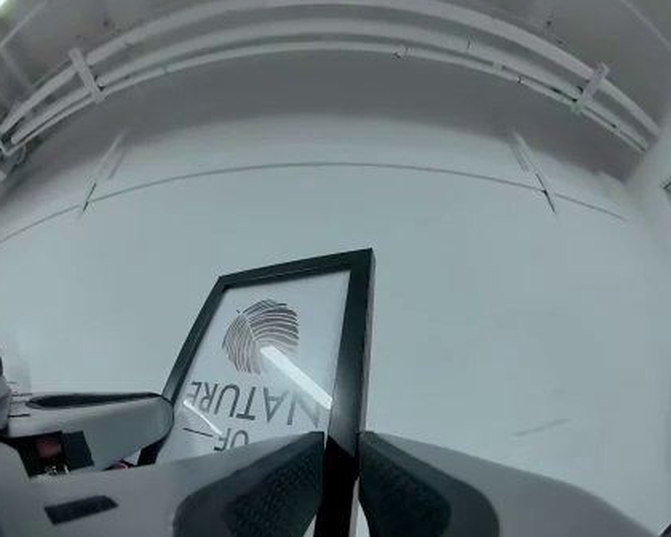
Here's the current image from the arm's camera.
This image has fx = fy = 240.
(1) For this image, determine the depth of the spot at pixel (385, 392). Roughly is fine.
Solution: ~61 centimetres
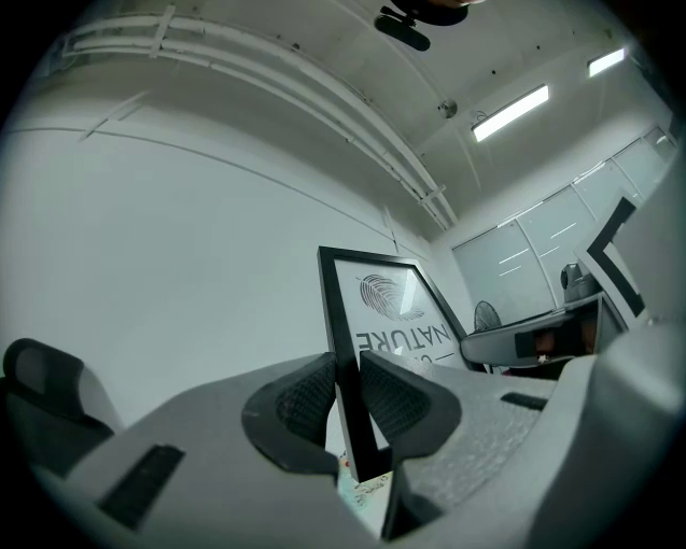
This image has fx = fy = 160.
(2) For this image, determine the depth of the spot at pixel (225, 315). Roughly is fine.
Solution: ~48 centimetres
